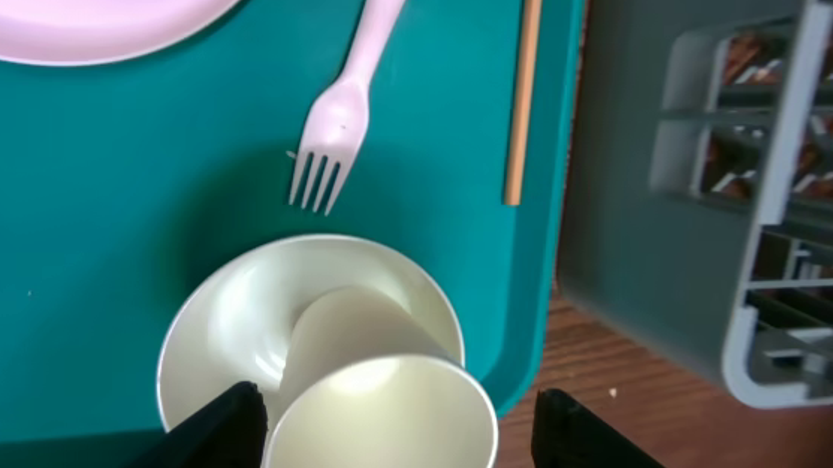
Q: Using clock directions with 12 straight ahead, is the teal tray seen at (108, 169) nearer 9 o'clock or 3 o'clock for someone in front of the camera facing it?
A: 3 o'clock.
Q: In an upside-down mirrored copy of this picture, flipped only top to bottom, which half holds the part of the white bowl seen at (231, 329): left or right?
A: Left.
Q: If this picture were projected onto a translucent screen, which side would the round white plate seen at (38, 15) be on for someone watching from behind it: right or left?
A: Right.
Q: If something struck the round white plate seen at (38, 15) on its right as seen in the photo, would the round white plate seen at (38, 15) move toward the edge or the middle of the frame?
A: The edge.
